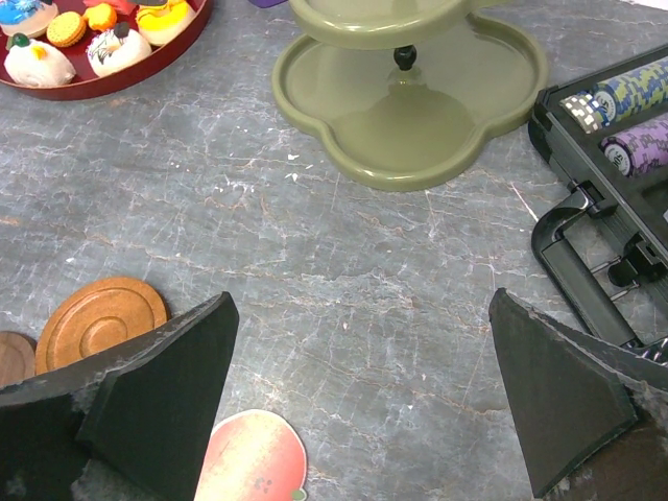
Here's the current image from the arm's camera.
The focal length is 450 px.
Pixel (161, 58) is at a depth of five hundred twenty-eight millimetres.
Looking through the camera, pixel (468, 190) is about four hundred millimetres away.
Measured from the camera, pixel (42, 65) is five hundred ten millimetres away.
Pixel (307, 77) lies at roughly four hundred eighty-nine millimetres from the camera.
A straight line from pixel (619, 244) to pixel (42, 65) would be five hundred ninety-seven millimetres long.
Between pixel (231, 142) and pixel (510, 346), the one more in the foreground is pixel (510, 346).
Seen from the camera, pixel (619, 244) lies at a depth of three hundred thirty millimetres.
